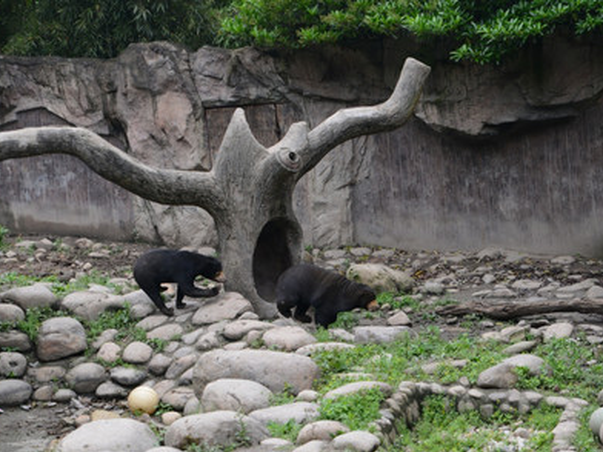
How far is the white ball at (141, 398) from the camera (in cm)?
787.1
